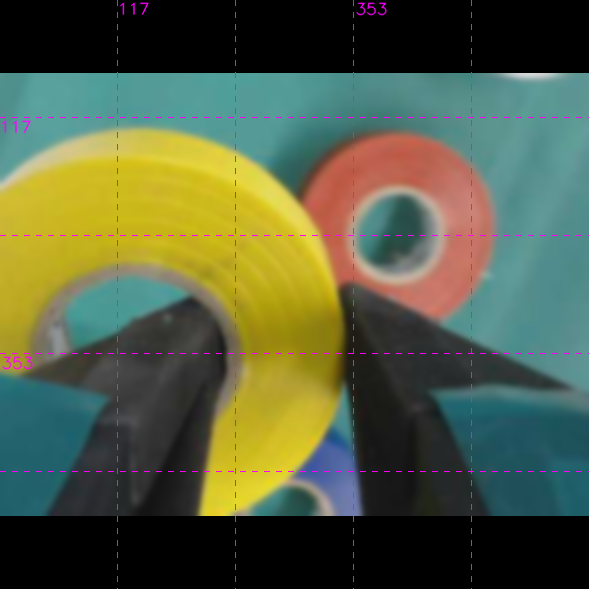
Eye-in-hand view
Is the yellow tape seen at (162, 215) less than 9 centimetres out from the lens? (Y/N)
N

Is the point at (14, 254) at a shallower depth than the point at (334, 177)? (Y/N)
Y

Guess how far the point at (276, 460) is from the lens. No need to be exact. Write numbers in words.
Sixteen centimetres

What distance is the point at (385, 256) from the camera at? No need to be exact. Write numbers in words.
Thirty-four centimetres

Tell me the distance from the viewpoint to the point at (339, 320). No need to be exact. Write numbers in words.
Fourteen centimetres

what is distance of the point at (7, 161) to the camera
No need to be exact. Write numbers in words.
Thirty centimetres

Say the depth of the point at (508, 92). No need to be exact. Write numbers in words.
Thirty-three centimetres

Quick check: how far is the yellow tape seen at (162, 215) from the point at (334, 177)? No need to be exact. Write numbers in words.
Eighteen centimetres

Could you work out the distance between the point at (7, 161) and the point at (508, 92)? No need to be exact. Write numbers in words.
Nineteen centimetres

